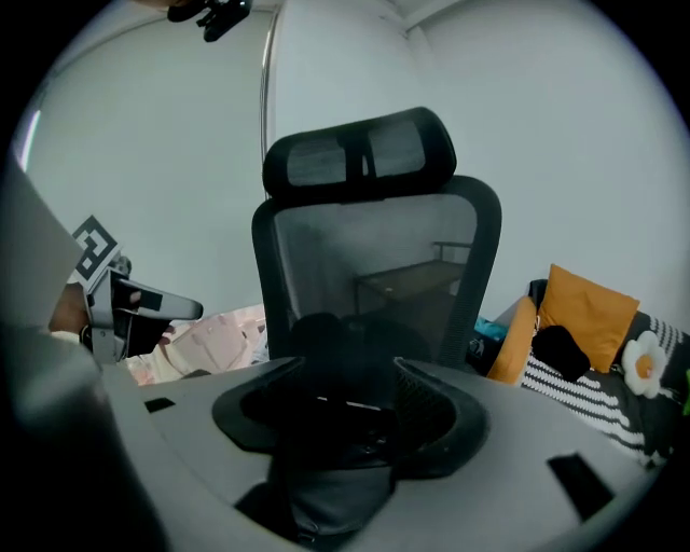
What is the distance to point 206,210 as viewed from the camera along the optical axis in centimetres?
54.3

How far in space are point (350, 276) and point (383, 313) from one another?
0.098 metres

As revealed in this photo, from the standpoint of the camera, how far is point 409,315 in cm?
29.5

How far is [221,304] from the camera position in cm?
66.8

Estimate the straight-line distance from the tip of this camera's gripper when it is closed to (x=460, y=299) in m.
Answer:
0.267

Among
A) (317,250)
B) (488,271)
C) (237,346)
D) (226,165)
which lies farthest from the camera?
(237,346)

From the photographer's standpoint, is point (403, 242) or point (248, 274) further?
point (248, 274)

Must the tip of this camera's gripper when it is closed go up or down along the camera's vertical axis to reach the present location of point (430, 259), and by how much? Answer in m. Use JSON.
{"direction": "up", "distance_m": 0.088}

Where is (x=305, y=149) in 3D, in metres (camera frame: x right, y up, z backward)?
(-0.089, 0.281, -0.295)

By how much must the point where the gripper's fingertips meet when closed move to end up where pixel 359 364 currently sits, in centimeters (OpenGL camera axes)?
(3.6, -13.8, -22.6)

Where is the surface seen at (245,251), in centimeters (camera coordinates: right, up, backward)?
(-46.7, 12.2, -67.7)

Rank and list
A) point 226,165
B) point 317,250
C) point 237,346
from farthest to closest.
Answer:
point 237,346 > point 226,165 > point 317,250

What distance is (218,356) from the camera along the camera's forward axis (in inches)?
24.36

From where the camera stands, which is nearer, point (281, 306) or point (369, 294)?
point (369, 294)

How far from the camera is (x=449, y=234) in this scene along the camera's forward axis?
263mm

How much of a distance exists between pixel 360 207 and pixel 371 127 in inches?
6.87

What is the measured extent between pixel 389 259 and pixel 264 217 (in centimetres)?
32.5

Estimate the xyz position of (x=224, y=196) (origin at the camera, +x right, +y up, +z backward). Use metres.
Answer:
(-0.531, 0.356, -0.570)

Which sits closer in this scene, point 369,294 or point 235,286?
point 369,294

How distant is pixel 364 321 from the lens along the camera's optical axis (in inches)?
12.77

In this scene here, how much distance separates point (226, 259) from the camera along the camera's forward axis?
63.9 centimetres

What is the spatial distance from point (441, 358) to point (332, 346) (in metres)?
0.231

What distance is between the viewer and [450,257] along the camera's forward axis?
0.869ft

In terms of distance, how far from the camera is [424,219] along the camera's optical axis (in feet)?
0.911

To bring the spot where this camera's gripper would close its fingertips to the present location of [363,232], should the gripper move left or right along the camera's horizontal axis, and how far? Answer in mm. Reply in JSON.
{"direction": "right", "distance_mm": 42}

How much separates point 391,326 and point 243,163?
2.839 ft

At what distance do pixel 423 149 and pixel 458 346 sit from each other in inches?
14.37
